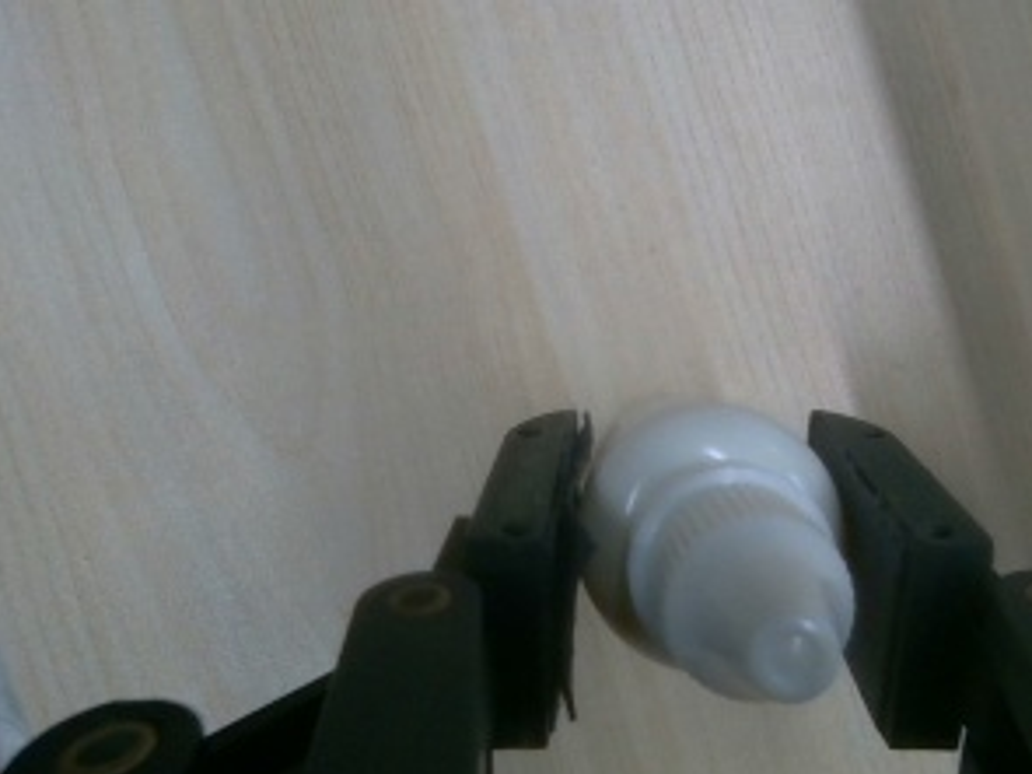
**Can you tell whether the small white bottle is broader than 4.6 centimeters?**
no

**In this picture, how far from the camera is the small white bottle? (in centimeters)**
The depth is 7.2 centimeters.

